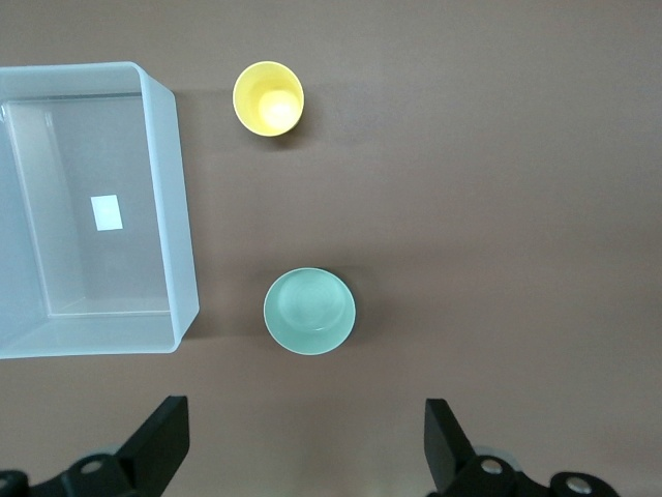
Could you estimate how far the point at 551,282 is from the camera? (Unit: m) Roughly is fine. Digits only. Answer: 0.56
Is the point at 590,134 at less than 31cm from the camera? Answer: nope
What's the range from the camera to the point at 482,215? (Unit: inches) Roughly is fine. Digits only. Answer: 21
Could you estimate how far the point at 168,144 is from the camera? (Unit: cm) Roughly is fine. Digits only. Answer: 48
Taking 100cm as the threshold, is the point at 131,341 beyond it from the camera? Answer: nope
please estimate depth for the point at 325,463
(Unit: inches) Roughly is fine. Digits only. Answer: 25
